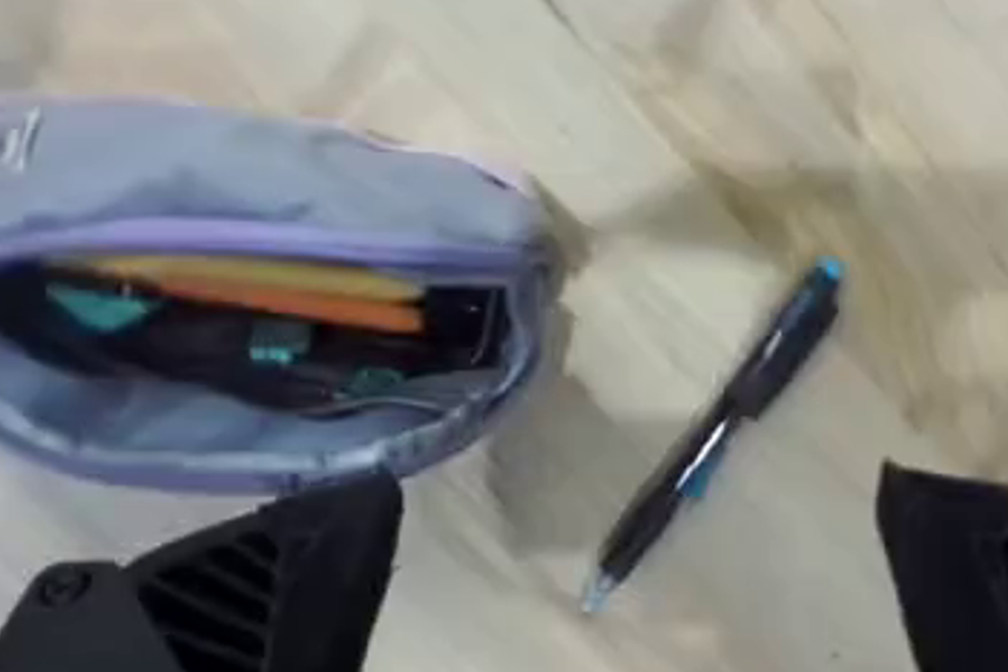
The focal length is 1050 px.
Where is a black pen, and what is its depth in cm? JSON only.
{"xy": [802, 323], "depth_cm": 34.3}
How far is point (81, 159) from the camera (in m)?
0.288
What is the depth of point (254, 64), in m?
0.340
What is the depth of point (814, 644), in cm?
37.6
